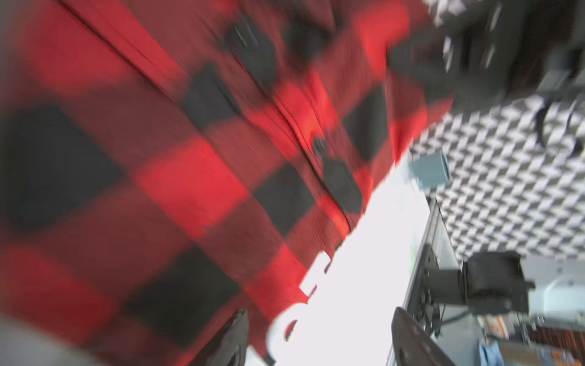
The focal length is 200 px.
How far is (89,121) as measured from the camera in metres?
0.101

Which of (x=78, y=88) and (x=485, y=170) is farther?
(x=485, y=170)

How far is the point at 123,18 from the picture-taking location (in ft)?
0.363

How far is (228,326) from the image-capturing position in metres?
0.077

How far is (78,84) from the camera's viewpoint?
0.100 meters

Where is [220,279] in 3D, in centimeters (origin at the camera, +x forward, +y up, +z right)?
(13.7, -5.7, -5.4)

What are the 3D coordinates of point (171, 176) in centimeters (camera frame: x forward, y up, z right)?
(12.1, 0.7, -7.7)

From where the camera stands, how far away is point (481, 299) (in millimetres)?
313

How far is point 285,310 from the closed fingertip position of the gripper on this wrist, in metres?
0.080

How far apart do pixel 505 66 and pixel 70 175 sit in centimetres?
24.4

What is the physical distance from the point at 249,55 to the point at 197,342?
18.2 cm

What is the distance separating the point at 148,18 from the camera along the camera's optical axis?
0.385ft

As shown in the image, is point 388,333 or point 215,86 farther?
point 388,333

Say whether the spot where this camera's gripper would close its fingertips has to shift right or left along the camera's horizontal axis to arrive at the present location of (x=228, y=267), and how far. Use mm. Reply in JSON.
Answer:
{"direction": "left", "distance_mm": 50}

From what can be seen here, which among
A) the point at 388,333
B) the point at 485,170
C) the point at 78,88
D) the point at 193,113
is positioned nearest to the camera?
the point at 78,88

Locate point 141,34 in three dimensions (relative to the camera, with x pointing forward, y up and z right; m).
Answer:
(0.115, 0.081, -0.090)

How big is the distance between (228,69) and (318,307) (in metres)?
0.211

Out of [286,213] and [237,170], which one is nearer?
[237,170]

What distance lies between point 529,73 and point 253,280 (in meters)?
0.213

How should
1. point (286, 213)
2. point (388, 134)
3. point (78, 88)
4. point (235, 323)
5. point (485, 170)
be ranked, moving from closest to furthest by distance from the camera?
point (235, 323) < point (78, 88) < point (286, 213) < point (388, 134) < point (485, 170)

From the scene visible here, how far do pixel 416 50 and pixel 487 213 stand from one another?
61.1 cm

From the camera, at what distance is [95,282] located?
0.319ft

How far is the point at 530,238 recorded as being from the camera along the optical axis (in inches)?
20.59

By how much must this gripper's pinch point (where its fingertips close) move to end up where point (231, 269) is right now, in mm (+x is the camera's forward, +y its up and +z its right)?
(46, -2, -48)

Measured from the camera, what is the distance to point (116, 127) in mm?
107

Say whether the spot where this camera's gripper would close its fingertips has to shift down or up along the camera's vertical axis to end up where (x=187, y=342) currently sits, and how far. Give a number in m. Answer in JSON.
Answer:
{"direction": "down", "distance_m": 0.032}

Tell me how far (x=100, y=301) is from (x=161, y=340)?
36mm
